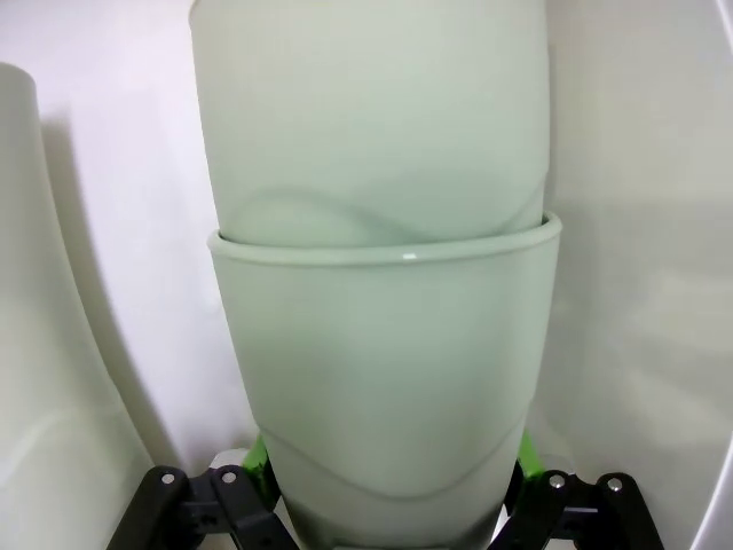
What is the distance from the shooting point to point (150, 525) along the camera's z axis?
70mm

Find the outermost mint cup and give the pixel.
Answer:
[384,379]

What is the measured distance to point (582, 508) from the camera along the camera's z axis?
79mm

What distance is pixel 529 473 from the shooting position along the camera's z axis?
0.093 m

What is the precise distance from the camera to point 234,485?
0.288 feet

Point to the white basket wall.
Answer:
(641, 288)

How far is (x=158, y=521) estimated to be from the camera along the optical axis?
0.073 metres
